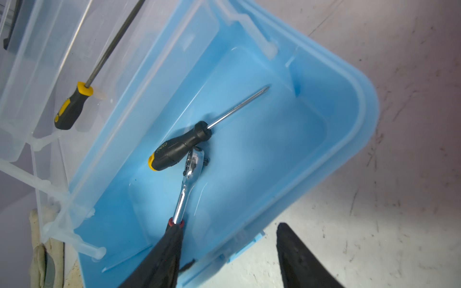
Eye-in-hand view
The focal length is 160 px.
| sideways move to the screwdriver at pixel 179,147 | 6 cm to the left |
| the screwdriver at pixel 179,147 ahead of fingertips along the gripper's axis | 10 cm |
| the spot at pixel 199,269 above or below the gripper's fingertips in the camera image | Below |
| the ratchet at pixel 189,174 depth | 18 cm |
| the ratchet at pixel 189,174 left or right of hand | Left |
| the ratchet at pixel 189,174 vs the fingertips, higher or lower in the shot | Higher |
